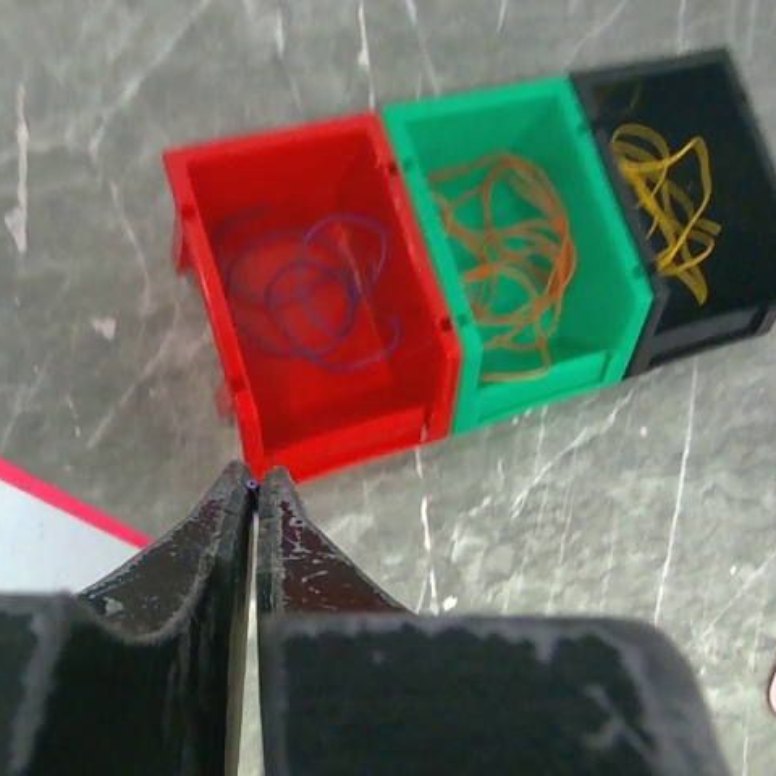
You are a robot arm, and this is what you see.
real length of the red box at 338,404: 180 millimeters.
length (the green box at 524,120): 182 millimeters.
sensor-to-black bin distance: 451 millimeters.
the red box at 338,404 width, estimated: 119 millimeters.
